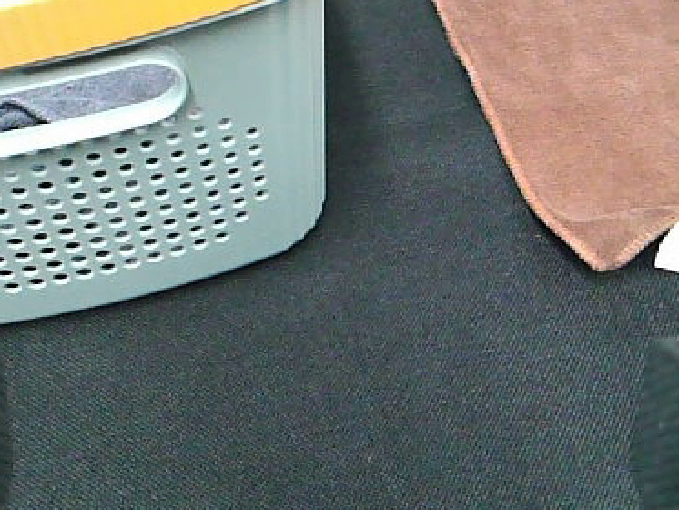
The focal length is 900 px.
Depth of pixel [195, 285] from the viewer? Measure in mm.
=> 426
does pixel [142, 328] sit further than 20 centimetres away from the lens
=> Yes
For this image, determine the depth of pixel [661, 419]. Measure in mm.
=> 117
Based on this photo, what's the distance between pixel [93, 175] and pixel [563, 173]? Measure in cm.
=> 23.8
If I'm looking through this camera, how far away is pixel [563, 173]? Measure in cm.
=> 45.7
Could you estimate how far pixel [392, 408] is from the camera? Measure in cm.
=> 38.7
